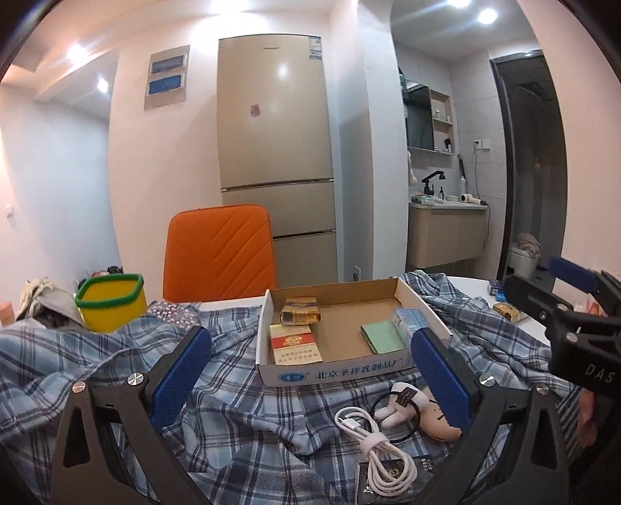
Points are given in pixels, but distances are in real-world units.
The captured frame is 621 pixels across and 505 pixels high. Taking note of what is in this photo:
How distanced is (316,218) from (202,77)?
4.173 ft

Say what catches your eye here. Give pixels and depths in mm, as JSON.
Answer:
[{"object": "rumpled plaid shirt", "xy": [241, 420], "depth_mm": 181}, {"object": "box", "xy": [342, 371], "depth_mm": 242}]

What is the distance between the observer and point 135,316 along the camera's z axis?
0.306 metres

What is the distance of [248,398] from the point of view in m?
0.231

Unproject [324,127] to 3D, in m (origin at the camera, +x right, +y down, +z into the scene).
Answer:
(0.071, -0.605, 0.979)

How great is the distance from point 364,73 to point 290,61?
43.6cm

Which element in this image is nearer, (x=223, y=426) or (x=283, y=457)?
(x=283, y=457)

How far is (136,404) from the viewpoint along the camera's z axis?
0.157 feet

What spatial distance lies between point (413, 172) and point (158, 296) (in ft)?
7.123

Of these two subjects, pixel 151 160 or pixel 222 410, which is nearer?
pixel 222 410

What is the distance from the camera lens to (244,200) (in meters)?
0.993

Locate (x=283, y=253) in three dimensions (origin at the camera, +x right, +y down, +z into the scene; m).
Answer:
(-0.117, -0.029, 1.102)

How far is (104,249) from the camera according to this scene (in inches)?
89.64

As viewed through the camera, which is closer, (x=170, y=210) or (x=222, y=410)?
(x=222, y=410)

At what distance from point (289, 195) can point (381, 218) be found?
0.536 meters

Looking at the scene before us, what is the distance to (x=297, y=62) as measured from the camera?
84.5 cm

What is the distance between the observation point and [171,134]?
1206 mm

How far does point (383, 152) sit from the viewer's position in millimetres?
1150
